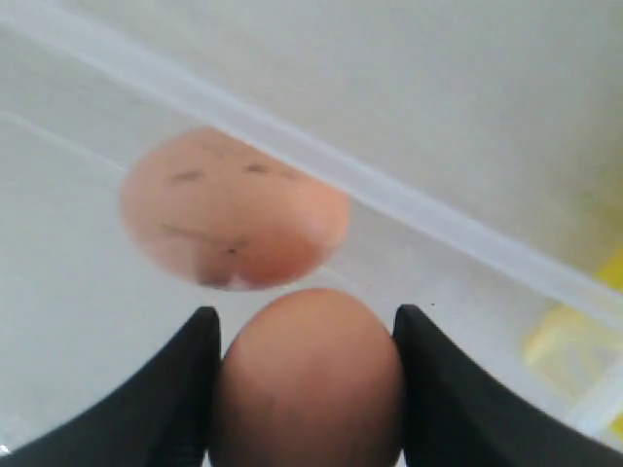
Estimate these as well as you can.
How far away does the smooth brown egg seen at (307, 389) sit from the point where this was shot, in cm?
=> 8.3
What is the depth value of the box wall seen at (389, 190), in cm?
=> 15.7
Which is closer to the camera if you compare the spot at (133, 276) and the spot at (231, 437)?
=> spot at (231, 437)
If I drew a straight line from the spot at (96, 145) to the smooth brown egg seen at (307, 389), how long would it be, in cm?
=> 11.5
